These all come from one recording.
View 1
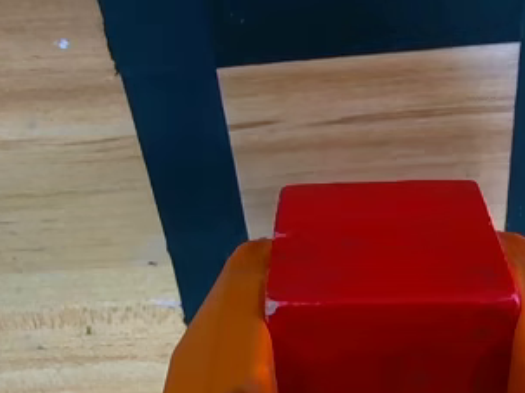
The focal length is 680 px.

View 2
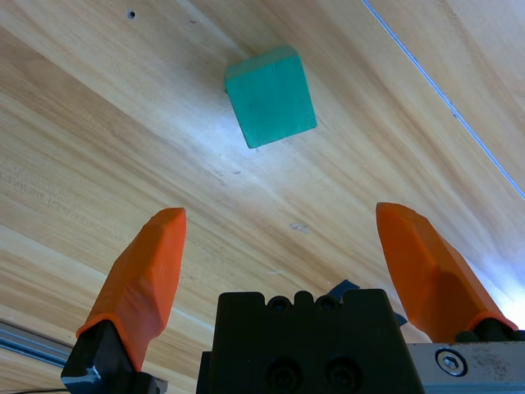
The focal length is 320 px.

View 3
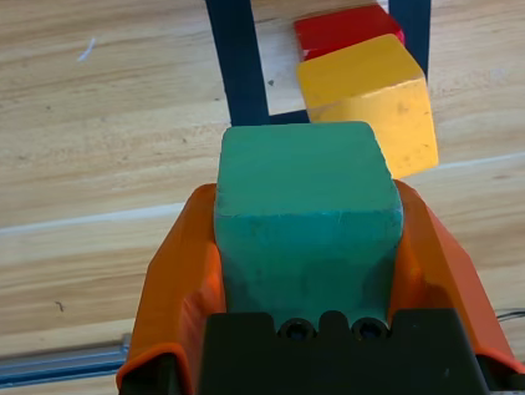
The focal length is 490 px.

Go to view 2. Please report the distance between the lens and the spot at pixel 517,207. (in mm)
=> Roughly 266 mm.
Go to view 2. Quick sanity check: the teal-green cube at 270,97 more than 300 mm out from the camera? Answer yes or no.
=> No.
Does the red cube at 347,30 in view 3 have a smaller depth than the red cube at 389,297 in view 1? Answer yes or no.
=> No.
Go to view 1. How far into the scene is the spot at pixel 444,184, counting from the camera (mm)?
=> Roughly 131 mm.
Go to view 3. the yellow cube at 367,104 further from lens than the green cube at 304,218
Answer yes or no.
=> Yes.
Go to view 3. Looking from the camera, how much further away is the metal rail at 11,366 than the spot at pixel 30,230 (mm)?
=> Roughly 64 mm.
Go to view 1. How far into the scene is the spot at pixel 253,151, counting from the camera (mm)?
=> Roughly 153 mm.
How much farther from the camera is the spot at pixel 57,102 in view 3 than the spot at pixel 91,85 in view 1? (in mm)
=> 93 mm.
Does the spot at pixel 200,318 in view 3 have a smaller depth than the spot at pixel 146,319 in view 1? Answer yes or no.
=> Yes.
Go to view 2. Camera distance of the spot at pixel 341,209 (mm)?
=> Roughly 257 mm.
